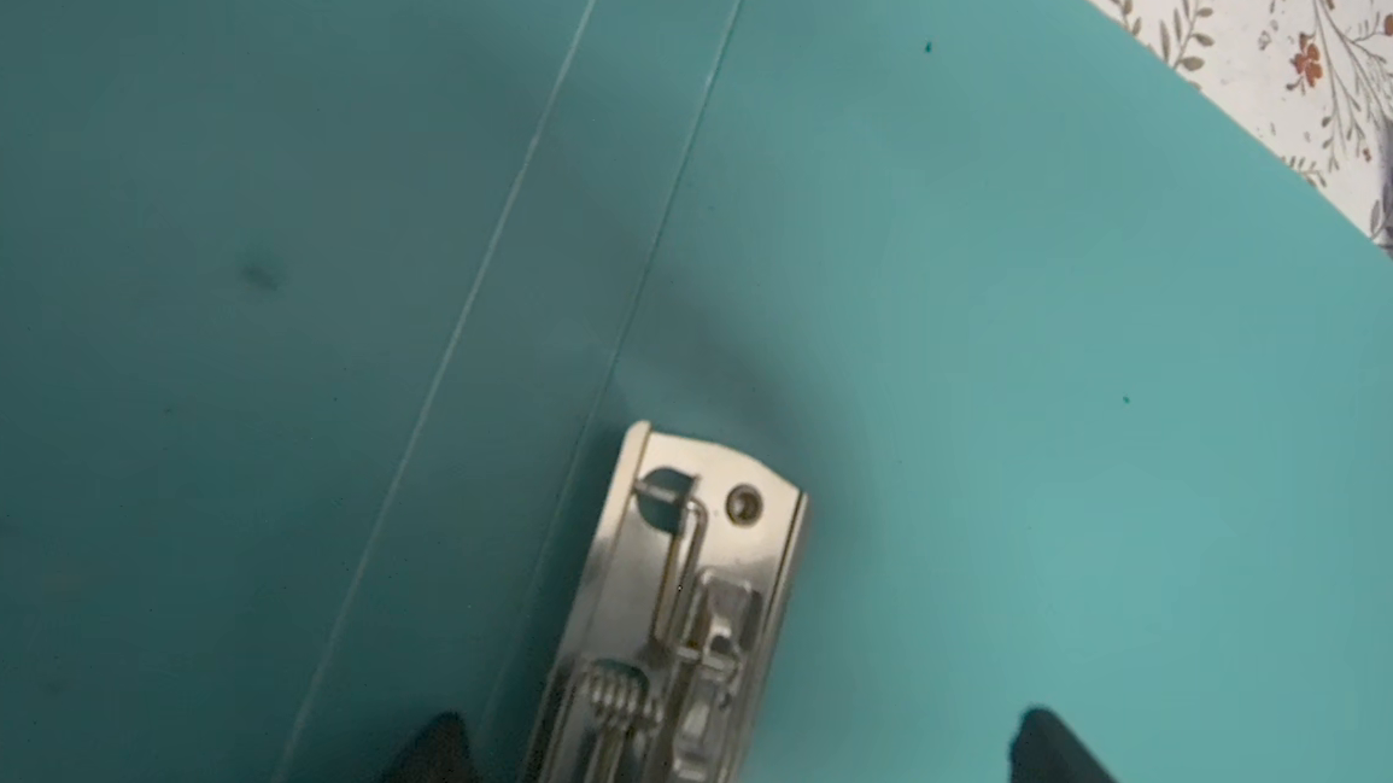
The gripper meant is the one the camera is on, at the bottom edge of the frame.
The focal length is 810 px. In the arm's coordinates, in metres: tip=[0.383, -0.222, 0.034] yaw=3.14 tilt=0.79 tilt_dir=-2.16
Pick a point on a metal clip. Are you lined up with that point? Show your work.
Metal clip: at (680, 637)
Spot straight below the gripper: (694, 739)
Gap right in the picture ≈ -0.002 m
Gap up in the picture ≈ 0.011 m
Picture right, in the arm's axes = (cos(yaw), sin(yaw)) = (cos(3.14), sin(3.14)) = (-1.000, 0.002)
Picture up, in the arm's axes = (-sin(yaw), cos(yaw)) = (-0.002, -1.000)
Move = gap right × picture right + gap up × picture up = -0.002 × (-1.000, 0.002) + 0.011 × (-0.002, -1.000) = (0.002, -0.011) m
Goal = tip + move = (0.383, -0.222) + (0.002, -0.011) = (0.385, -0.233) m
Length of the move = √(0.002² + (-0.011)²) = 0.011 m
Lined up (within 0.02 m)? 0.011 < 0.02, so yes
